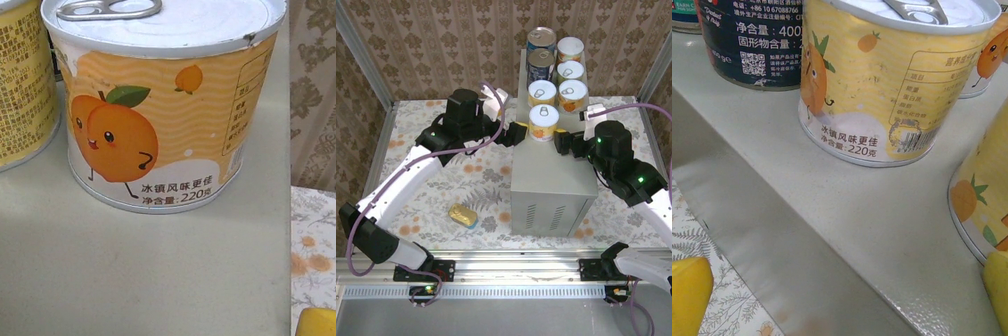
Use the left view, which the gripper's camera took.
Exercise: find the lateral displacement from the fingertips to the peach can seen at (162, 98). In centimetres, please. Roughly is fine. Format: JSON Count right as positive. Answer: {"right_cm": 1}
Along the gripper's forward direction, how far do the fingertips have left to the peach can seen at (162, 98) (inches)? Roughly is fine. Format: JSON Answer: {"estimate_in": 1}
